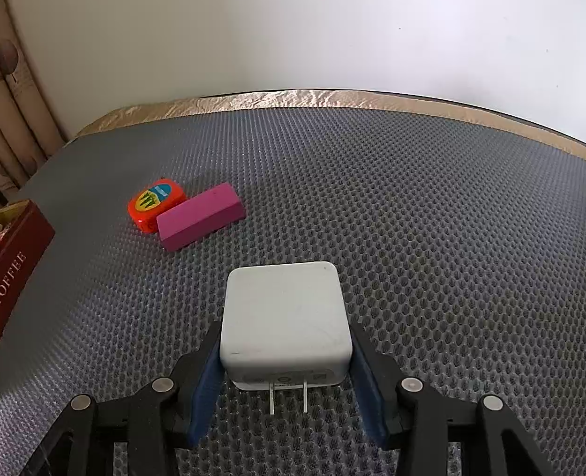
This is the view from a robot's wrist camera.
Operator: Tell me the distance from the viewpoint to the grey mat at (x=429, y=219). Answer in cm. Format: JSON
Robot: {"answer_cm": 17.1}
Operator: Report the depth value at the white charger at (x=286, y=317). Answer in cm. Format: JSON
Robot: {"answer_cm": 10.2}
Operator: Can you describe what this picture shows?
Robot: A robot gripper is around a white plug on a dark textured surface, with a small red item, a pinkish-purple block and part of a dark red box further back.
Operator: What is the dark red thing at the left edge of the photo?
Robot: A box with coffee lettering
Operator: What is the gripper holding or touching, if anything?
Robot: The gripper has a white power adapter between its two fingers.
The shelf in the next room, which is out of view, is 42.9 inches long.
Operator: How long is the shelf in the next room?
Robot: 42.9 inches
